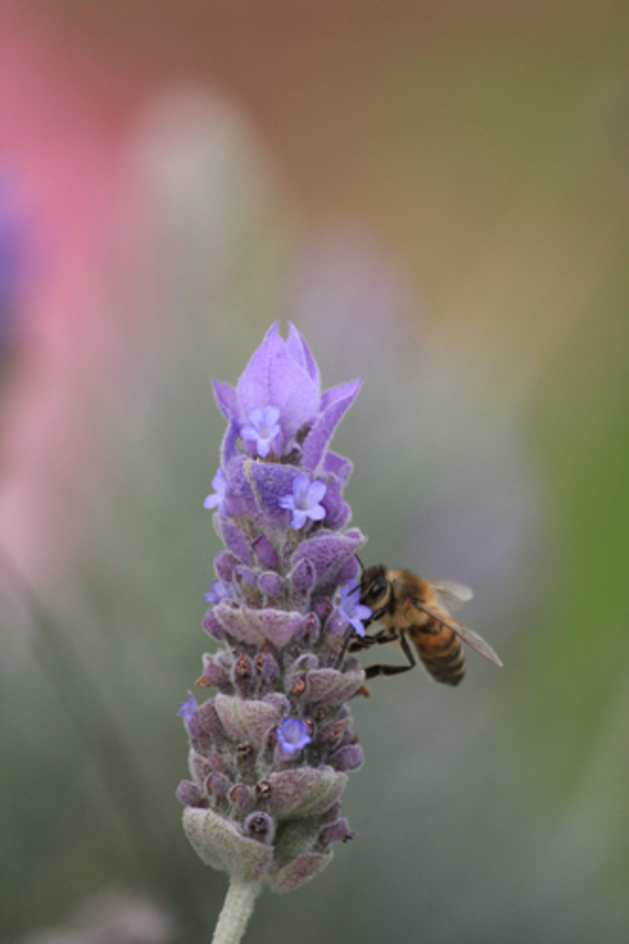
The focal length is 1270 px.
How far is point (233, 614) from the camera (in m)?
0.11
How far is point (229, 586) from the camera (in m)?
0.12
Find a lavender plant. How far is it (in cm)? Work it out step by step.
Pixel: (274, 637)
Endpoints: (235, 937), (291, 325)
Size in the image = √((291 − 235)² + (937 − 325)²) = 615 px
Physical size ≈ 5.4 cm
Depth = focal length × physical size / size in the image = 1270 × 5.4 / 615 = 11.2 cm
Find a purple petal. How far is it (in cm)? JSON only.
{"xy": [278, 386], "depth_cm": 11.4}
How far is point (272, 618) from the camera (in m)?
0.11
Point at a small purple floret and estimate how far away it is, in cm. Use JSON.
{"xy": [305, 501], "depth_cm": 11.1}
